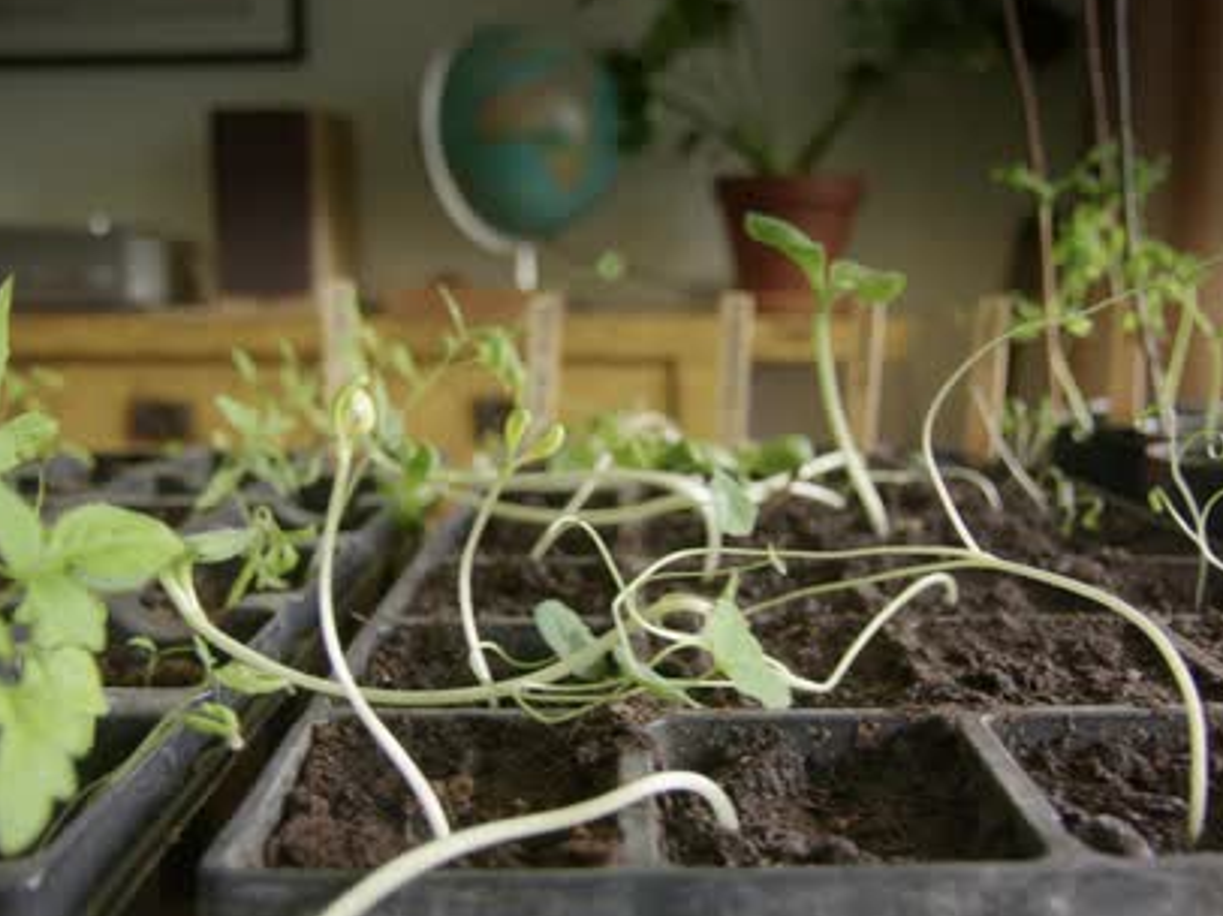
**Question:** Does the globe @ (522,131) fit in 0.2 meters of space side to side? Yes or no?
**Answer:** No

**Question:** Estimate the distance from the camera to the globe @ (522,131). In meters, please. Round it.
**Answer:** 1.7

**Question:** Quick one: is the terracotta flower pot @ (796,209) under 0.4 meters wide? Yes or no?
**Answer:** Yes

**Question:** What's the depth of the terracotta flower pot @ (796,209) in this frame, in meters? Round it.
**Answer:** 1.7

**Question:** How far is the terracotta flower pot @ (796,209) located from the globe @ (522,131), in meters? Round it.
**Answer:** 0.3

